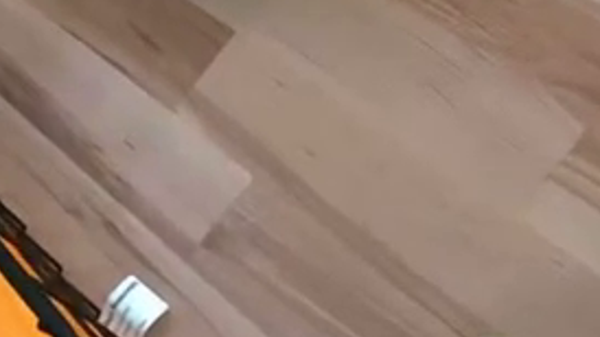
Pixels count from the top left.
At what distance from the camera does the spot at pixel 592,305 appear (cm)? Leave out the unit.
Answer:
24.6
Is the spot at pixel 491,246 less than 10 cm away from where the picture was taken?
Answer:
No.
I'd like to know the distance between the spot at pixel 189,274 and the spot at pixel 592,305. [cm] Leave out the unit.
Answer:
14.5
